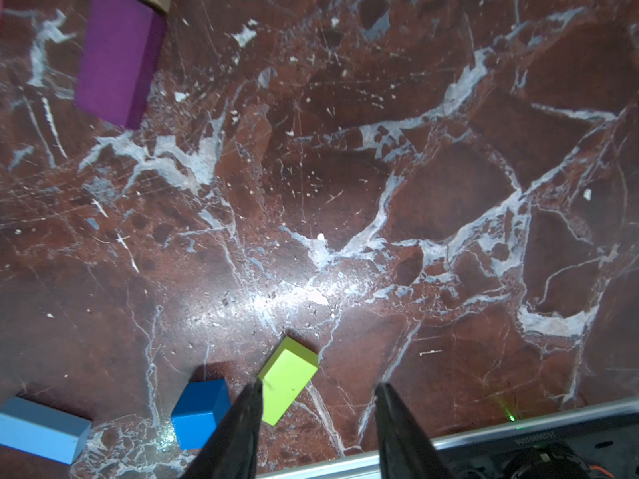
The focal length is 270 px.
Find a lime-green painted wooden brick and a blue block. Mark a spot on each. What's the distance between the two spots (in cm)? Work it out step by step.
Lime-green painted wooden brick: at (289, 370), depth ≈ 19.7 cm
Blue block: at (30, 428), depth ≈ 20.3 cm
Difference across the image ≈ 20.1 cm
Depth difference = 20.3 - 19.7 = 0.6 cm
Straight-line distance = √(difference across the image² + depth difference²) = √(20.1² + 0.6²) = 20.1 cm
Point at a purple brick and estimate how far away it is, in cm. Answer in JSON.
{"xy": [126, 27], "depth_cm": 14.2}
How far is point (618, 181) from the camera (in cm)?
18.6
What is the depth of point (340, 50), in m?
0.160
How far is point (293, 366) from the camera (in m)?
0.196
